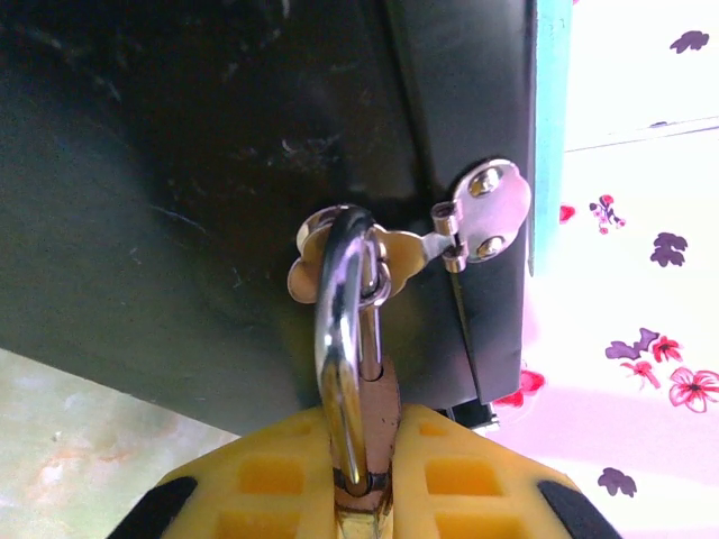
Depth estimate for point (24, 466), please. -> Close to 0.121 m.
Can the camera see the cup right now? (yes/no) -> No
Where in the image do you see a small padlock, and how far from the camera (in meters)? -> (343, 338), 0.062 m
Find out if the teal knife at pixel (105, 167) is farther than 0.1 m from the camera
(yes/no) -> I don't see a teal knife.
